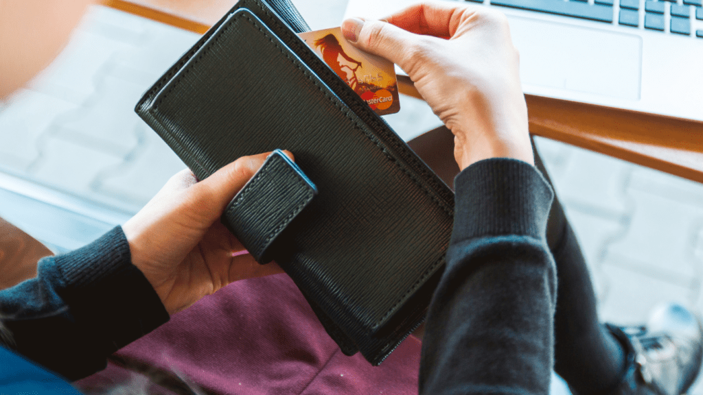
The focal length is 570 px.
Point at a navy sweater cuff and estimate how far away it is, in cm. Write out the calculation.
Pixel: (110, 292)
Opposite edges: (83, 247), (138, 337)
Apparent size = sqrt((138 - 83)^2 + (337 - 247)^2) = 105 px
Real size ≈ 6.2 cm
Distance = focal length * real size / apparent size = 570 * 6.2 / 105 = 33.7 cm
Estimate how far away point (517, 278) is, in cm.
27.1
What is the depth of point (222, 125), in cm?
32.9
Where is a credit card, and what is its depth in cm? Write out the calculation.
Pixel: (357, 68)
Opposite edges: (305, 31), (399, 105)
Apparent size = sqrt((399 - 305)^2 + (105 - 31)^2) = 120 px
Real size ≈ 7.5 cm
Distance = focal length * real size / apparent size = 570 * 7.5 / 120 = 35.6 cm
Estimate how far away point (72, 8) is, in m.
0.412
